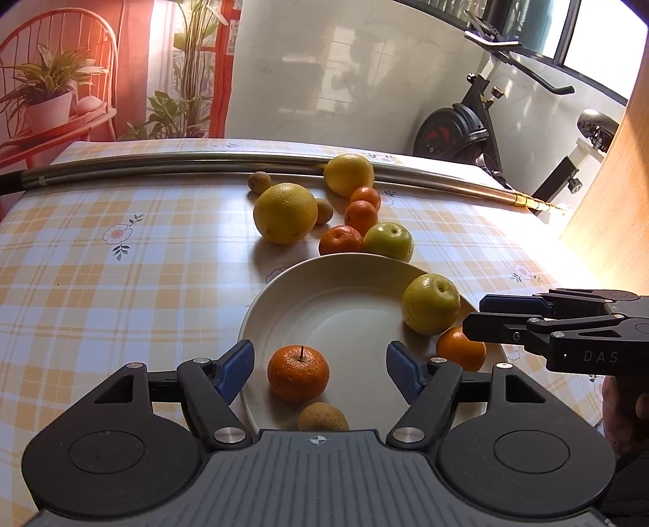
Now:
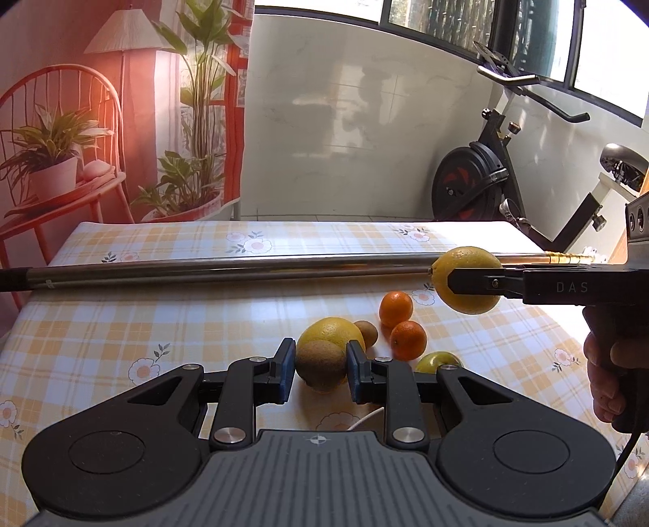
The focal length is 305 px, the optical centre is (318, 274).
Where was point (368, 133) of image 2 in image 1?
[355, 92]
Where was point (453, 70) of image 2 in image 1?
[443, 37]
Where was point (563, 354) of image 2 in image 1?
[523, 269]
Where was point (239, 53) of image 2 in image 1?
[233, 5]
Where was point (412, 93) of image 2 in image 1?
[400, 54]
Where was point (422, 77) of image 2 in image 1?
[411, 40]
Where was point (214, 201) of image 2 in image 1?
hidden
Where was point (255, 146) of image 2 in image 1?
[242, 94]
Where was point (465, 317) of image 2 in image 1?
[421, 219]
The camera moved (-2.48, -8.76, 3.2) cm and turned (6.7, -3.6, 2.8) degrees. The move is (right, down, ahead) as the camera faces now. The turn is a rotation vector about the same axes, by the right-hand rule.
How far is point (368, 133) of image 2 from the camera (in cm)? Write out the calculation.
Same point in image 1: (355, 92)
Lens distortion: too large to triangulate
Estimated depth ≈ 134.8 cm
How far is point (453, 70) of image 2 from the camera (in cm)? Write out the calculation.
Same point in image 1: (443, 37)
Lens distortion: too large to triangulate
Estimated depth ≈ 117.8 cm
